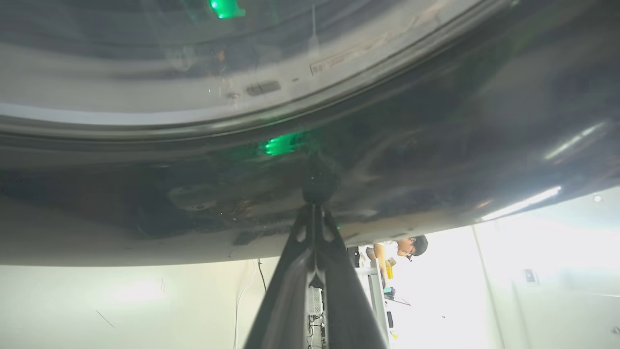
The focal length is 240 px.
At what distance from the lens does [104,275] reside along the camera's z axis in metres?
0.485

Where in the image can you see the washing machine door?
(435, 145)
